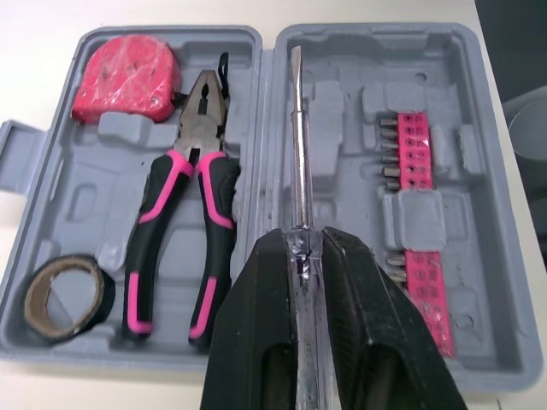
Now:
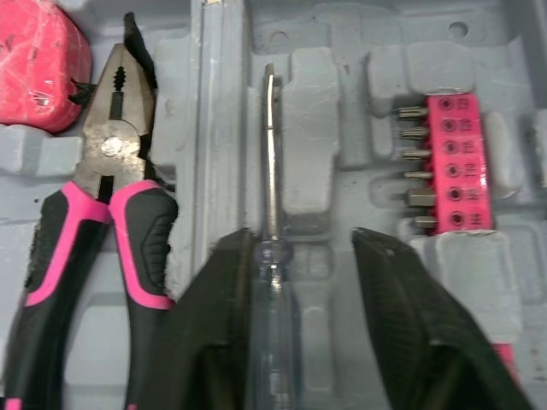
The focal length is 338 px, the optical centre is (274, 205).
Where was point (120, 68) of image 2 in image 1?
[206, 85]
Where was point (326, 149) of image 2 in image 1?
[335, 140]
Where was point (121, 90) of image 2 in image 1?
[206, 97]
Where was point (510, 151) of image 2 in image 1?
[444, 146]
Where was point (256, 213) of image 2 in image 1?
[290, 173]
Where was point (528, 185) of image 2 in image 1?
[456, 168]
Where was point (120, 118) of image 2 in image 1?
[205, 114]
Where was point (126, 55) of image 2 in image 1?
[209, 77]
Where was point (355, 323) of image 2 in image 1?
hidden
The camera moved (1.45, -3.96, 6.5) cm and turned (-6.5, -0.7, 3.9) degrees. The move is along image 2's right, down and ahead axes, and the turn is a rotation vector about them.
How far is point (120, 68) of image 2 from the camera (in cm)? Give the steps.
In image 1: (206, 85)
Lens distortion: small
Corrected for the turn = (206, 85) rotated by (6.5, 0.7, -3.9) degrees = (197, 45)
Disparity in x = 197 - 120 = 77 px
Pixels from centre = 197 - 274 = -77 px
Depth = (focal length * move right - pixels from centre * move ahead) / disparity = (338 * 1.45 - (-77) * 6.5) / 77 = (490.1 - (-500.5)) / 77 = 990.6 / 77 = 12.9 cm
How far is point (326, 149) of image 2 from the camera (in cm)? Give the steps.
In image 1: (335, 140)
Lens distortion: small
Corrected for the turn = (335, 140) rotated by (6.5, 0.7, -3.9) degrees = (335, 95)
Disparity in y = 95 - 149 = -54 px
Pixels from centre = 95 - 205 = -110 px
Depth = (focal length * move down - pixels from centre * move ahead) / disparity = (338 * (-3.96) - (-110) * 6.5) / (-54) = (-1338.48 - (-715)) / (-54) = -623.48 / (-54) = 11.5 cm
